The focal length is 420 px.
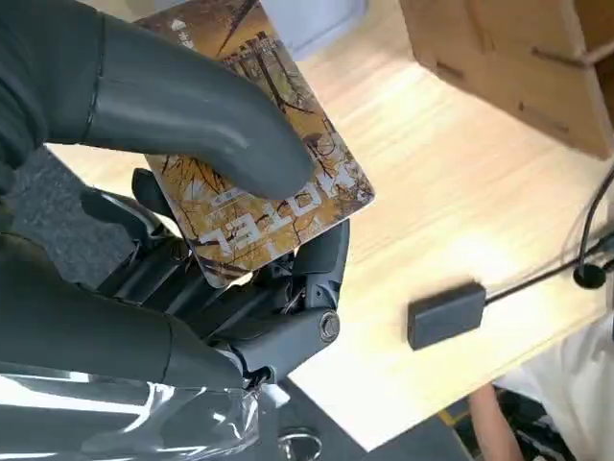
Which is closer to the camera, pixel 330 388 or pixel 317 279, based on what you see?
pixel 317 279

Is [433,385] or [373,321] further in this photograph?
[433,385]

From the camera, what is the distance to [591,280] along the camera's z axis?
396 millimetres

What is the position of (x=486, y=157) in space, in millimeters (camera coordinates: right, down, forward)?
(126, -51, 292)

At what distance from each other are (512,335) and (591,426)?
429 mm

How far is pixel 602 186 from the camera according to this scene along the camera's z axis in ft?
1.14

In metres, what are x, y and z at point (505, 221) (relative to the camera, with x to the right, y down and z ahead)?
(0.160, -0.007, 0.336)

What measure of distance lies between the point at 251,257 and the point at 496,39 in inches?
4.91

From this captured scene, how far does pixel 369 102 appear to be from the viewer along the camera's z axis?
0.788 feet

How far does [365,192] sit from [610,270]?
40.2 cm

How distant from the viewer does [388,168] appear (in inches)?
10.63

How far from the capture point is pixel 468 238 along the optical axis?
334 millimetres

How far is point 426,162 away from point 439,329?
167 mm

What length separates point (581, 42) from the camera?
4.91 inches

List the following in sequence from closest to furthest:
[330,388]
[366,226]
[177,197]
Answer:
[177,197]
[366,226]
[330,388]

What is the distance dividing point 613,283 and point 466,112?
0.32 metres

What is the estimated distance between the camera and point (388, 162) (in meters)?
0.27

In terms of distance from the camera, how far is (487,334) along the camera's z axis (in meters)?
0.43

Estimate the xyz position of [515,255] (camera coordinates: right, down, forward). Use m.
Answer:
(0.184, 0.023, 0.368)

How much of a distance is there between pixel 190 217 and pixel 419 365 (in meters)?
0.37

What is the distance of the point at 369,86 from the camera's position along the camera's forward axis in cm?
23.5

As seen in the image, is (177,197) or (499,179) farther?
(499,179)

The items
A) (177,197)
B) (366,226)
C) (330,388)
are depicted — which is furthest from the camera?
(330,388)
